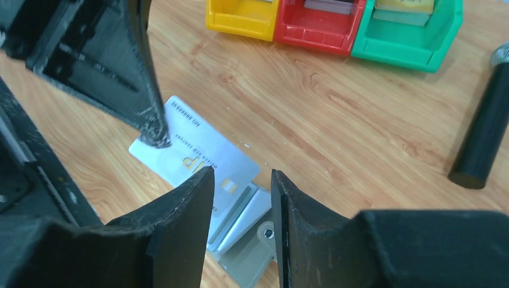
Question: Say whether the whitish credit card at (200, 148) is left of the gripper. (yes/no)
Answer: Yes.

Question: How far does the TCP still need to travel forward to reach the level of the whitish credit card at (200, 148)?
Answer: 0.036 meters.

